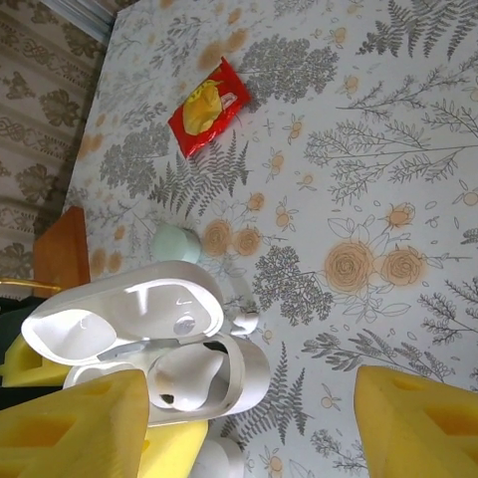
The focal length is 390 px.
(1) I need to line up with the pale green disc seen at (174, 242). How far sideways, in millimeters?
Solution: Should be 73 millimeters left.
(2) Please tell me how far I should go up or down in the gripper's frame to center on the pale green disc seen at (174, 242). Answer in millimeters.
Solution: Go 100 millimeters down.
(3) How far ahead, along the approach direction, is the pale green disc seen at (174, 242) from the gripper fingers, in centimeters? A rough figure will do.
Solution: Roughly 29 centimeters ahead of the tips.
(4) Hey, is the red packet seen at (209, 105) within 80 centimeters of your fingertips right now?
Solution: yes
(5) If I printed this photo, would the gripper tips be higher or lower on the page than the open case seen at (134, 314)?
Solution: In the photo, the gripper tips appear lower than the open case seen at (134, 314).
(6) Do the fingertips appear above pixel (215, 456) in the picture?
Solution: Yes.
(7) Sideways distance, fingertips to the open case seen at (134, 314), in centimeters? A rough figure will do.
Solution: Around 3 centimeters left.
